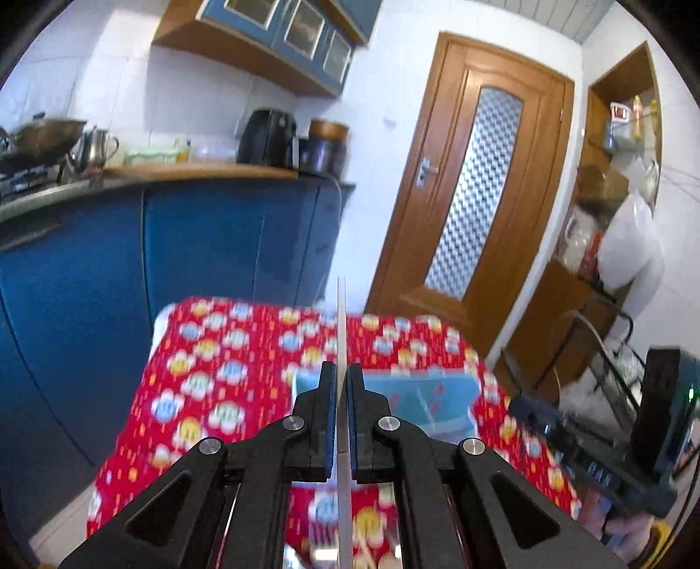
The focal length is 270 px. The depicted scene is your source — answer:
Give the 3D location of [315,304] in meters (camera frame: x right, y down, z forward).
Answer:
(-0.185, 0.032, 1.733)

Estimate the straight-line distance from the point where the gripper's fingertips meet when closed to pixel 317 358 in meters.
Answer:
0.28

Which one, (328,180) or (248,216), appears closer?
(248,216)

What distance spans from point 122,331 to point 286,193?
29.18 inches

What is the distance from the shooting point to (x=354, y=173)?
1468 millimetres

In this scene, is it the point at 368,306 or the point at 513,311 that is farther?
the point at 368,306

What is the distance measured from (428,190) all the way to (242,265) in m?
1.06

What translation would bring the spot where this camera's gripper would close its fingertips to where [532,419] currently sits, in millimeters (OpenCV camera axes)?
(137, 52, 17)

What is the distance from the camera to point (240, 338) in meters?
0.39

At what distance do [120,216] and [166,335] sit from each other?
12.09 inches

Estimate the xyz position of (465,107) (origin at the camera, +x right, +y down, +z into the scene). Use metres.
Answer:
(0.666, -1.054, 1.098)

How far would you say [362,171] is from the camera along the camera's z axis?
4.756ft

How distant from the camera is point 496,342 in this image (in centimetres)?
147.8

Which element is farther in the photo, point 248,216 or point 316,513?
point 248,216

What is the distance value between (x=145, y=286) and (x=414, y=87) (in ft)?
5.21

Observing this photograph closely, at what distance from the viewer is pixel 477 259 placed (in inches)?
54.82

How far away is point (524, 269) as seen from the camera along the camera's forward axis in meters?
1.29

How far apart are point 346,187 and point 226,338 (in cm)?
129.4

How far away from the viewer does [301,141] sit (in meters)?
1.26

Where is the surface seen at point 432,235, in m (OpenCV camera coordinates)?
(0.498, -0.362, 1.445)

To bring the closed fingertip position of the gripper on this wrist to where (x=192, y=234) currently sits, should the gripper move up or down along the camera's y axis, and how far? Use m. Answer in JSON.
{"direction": "up", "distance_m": 0.208}

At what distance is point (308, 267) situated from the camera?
1.42m

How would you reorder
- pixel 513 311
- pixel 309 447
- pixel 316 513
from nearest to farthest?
pixel 309 447 → pixel 316 513 → pixel 513 311

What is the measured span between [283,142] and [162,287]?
82.0 centimetres

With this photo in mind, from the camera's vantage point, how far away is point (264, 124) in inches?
37.57

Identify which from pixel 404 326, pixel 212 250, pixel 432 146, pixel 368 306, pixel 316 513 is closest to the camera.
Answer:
pixel 316 513

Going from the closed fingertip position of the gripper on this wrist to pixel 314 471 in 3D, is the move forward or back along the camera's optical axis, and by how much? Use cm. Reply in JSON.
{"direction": "back", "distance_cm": 6.5}
